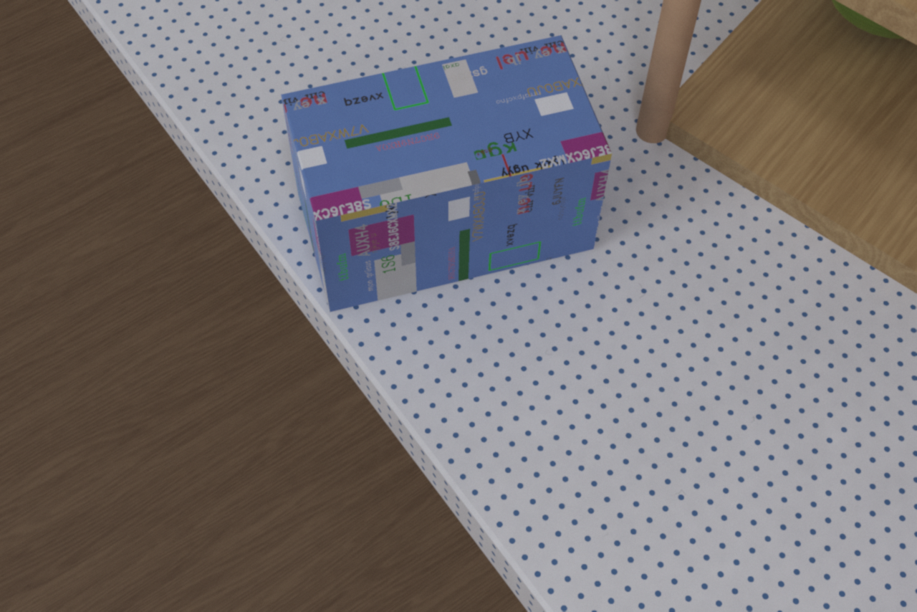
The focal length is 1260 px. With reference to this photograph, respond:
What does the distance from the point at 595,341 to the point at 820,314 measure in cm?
10.3

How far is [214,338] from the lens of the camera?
161.2 cm

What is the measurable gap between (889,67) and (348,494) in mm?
1011

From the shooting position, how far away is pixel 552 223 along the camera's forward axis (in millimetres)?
552

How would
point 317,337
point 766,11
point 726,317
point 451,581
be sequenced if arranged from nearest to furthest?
point 726,317, point 766,11, point 451,581, point 317,337

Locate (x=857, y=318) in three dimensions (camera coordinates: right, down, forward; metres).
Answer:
(0.179, 0.006, 0.566)

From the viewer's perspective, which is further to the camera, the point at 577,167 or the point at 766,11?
the point at 766,11

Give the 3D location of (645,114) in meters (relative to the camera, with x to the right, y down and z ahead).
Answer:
(0.089, -0.091, 0.599)

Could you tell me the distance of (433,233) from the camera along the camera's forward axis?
1.748ft

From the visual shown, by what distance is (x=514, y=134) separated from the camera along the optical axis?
522 millimetres

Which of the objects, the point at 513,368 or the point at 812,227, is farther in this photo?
the point at 812,227

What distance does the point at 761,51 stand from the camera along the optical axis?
24.64 inches

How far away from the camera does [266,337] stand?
161.3 cm

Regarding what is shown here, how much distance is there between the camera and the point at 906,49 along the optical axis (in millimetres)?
628

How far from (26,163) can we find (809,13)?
1.353 m

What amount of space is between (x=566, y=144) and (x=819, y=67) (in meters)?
0.176

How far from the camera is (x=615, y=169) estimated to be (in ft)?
1.988

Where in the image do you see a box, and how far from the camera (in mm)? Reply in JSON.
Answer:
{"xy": [447, 170], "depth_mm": 512}
